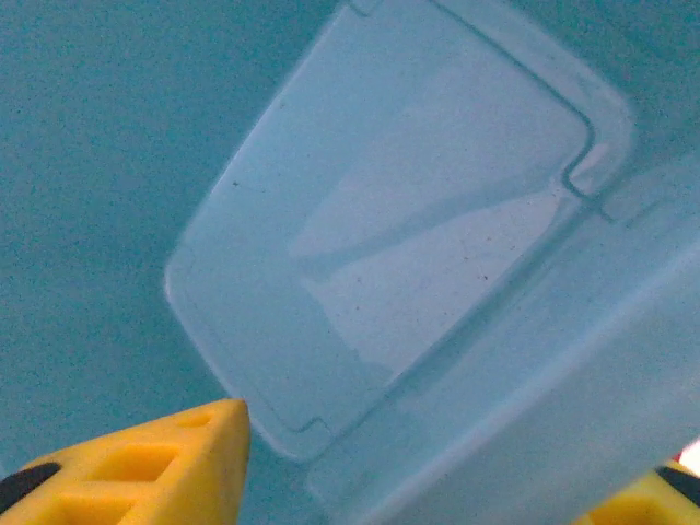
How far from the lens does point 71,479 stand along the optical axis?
6.0 centimetres

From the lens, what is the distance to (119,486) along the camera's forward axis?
5.9cm

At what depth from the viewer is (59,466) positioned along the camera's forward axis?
6.3 cm

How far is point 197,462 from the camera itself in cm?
6.6

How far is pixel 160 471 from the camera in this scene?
0.071 m

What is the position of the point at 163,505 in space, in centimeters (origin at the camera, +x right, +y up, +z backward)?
(-2.5, -3.2, -5.5)

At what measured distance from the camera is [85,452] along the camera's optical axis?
0.067 metres

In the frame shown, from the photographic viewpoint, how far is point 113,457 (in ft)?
0.224

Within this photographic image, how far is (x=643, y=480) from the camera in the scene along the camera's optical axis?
0.059 m

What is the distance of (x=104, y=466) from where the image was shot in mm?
66

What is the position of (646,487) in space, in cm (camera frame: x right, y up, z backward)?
(4.0, -3.2, -5.8)
